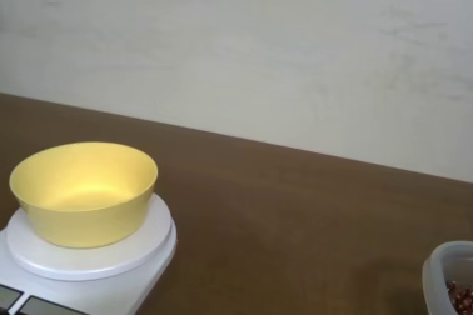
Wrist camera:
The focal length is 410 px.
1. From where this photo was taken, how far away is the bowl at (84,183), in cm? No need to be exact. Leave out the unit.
39
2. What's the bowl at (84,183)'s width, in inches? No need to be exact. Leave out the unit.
4
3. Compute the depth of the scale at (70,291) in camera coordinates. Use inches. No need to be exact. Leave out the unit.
12
